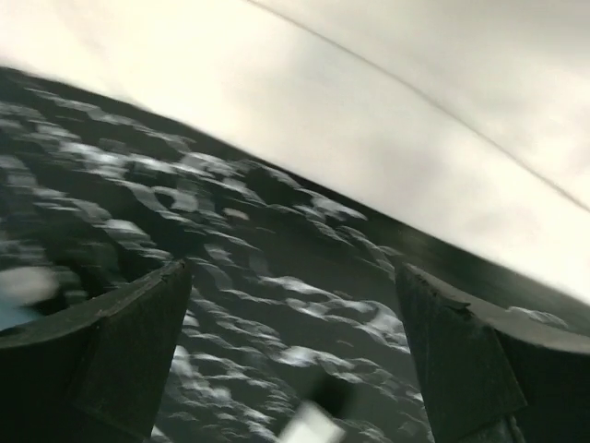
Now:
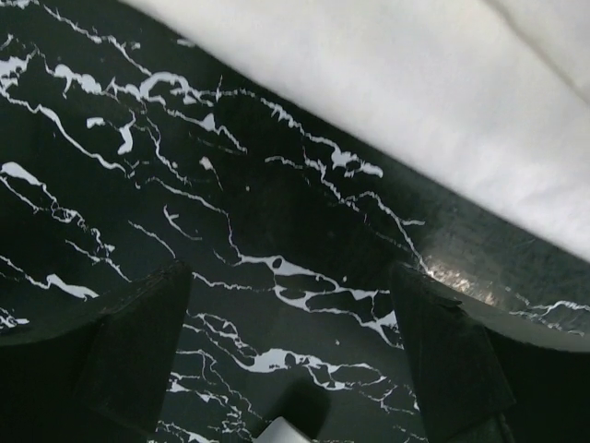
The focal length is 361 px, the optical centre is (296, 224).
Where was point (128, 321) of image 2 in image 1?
on the gripper
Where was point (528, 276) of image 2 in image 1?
[485, 288]
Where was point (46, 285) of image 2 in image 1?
hidden
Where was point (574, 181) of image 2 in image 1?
[504, 211]
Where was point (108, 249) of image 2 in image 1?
hidden
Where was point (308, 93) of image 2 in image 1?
[290, 159]
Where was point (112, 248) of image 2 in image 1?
hidden
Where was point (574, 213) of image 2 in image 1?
[509, 237]
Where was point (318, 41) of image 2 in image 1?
[291, 122]
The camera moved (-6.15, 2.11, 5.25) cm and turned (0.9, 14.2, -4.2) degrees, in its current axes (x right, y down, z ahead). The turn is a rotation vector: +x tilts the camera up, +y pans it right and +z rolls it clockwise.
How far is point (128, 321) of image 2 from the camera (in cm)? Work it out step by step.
In image 1: it moves with the camera, so can't triangulate
Depth by eye ≈ 9.1 cm
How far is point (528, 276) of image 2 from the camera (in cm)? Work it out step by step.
In image 1: (485, 288)
Lens distortion: small
Without the rotation = (485, 288) rotated by (-0.9, -14.2, 4.2) degrees = (378, 297)
Parallax in x = 378 − 528 = -150 px
Pixels from centre = 378 − 296 = 82 px
Depth = (focal length × move right − pixels from centre × move ahead) / parallax = (361 × (-6.15) − 82 × 5.25) / (-150) = (-2220.15 − 430.5) / (-150) = -2650.65 / (-150) = 17.7 cm
